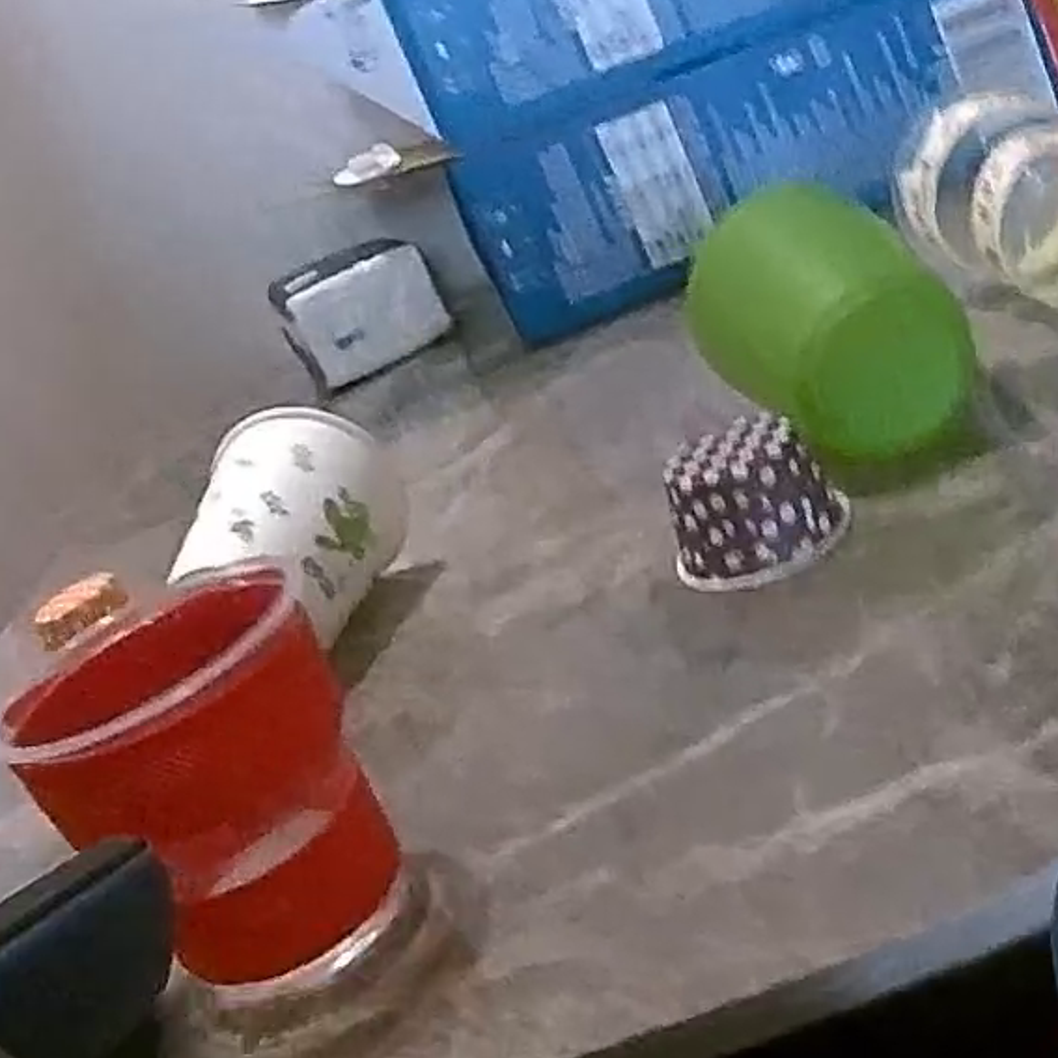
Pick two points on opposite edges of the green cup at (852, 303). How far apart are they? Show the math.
Real span ≈ 6.0 cm
Edges: (771, 407), (901, 241)
Apparent span = √((901 − 771)² + (407 − 241)²) = 211 px
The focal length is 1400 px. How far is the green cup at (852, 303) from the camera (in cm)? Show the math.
Depth = focal length × real span / apparent span = 1400 × 6.0 / 211 = 39.8 cm
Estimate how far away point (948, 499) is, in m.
0.356
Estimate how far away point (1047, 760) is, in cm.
24.3
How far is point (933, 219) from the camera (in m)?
0.468
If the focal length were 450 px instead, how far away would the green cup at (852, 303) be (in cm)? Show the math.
Depth = focal length × real span / apparent span = 450 × 6.0 / 211 = 12.8 cm
